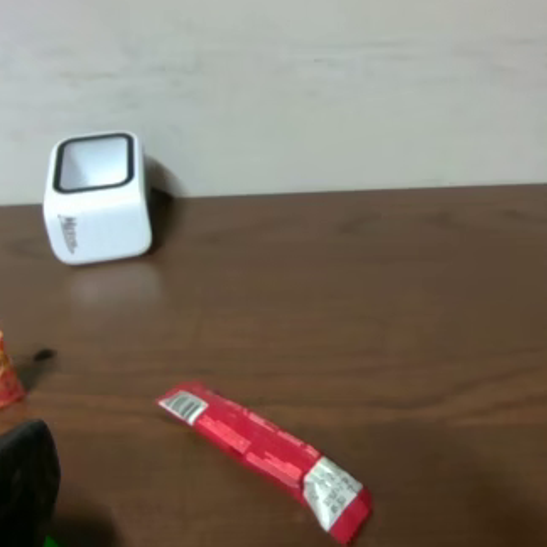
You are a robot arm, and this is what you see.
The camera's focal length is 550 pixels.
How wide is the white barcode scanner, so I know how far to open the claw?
roughly 87 mm
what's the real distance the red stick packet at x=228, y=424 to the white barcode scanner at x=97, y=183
roughly 297 mm
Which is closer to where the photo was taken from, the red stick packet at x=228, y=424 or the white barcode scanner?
the red stick packet
